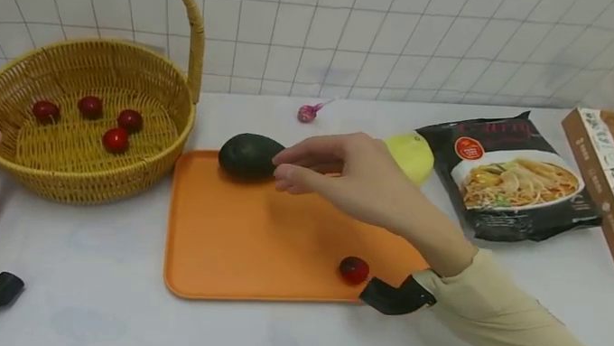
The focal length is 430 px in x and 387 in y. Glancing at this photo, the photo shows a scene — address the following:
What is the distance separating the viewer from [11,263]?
41.0 centimetres

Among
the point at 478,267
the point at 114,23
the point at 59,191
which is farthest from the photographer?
the point at 114,23

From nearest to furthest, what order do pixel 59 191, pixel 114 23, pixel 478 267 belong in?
pixel 478 267, pixel 59 191, pixel 114 23

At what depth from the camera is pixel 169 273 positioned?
1.443 feet

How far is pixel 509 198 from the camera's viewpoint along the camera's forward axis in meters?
0.551

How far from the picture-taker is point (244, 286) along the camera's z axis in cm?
45.0

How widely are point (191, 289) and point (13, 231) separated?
8.27 inches

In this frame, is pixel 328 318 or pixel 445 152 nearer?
pixel 328 318

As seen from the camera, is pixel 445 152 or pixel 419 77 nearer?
pixel 445 152

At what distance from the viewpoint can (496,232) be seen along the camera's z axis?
21.22 inches

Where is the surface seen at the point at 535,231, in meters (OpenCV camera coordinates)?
(0.263, 0.078, 0.553)

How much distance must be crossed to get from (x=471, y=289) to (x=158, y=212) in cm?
32.8

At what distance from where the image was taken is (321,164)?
0.451m

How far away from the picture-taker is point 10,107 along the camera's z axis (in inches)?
19.77

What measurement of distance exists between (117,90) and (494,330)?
540 millimetres

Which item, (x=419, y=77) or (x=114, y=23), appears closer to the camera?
(x=114, y=23)

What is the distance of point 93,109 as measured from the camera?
1.798 feet

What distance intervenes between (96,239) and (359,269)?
29.1cm

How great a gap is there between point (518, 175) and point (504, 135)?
6.4cm

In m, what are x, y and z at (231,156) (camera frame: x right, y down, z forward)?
(-0.091, -0.022, 0.507)

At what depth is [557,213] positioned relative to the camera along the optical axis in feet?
1.829

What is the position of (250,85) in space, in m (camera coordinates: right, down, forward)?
(-0.084, -0.142, 0.636)

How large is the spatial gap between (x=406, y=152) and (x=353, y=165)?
0.488 ft
